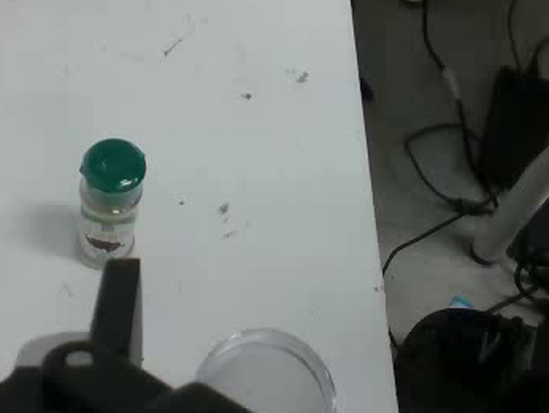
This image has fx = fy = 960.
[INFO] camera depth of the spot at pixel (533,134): 55.4 inches.
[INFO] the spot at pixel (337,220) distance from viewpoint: 26.6 inches.
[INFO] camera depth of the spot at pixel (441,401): 41.5 inches.
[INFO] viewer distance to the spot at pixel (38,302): 23.9 inches.
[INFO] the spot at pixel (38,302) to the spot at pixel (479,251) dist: 32.5 inches.
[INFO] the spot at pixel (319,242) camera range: 26.1 inches.
